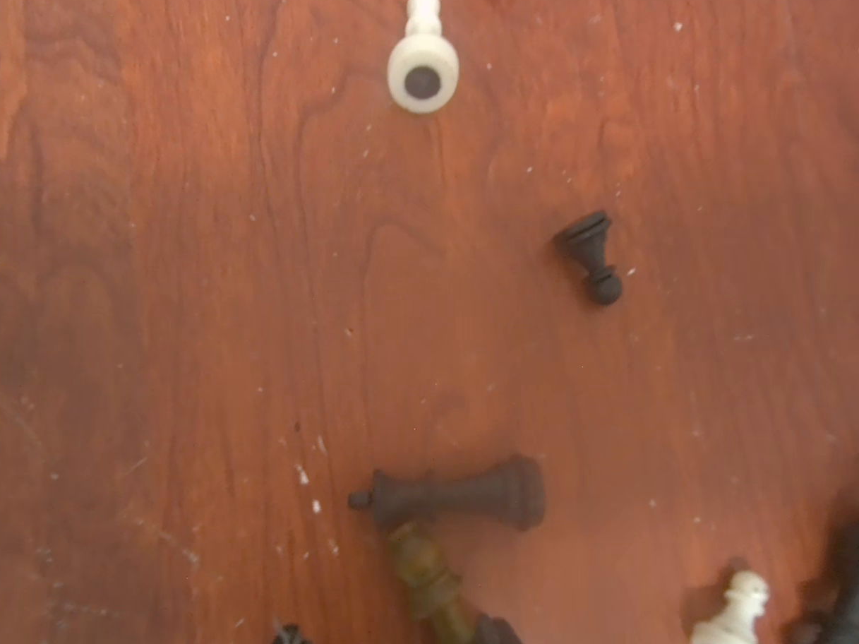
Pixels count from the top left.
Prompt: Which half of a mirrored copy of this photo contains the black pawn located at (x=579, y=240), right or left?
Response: left

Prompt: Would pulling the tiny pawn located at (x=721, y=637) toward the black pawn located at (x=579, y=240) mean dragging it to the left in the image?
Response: yes

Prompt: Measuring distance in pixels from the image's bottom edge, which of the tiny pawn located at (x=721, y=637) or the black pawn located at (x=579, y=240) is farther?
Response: the black pawn

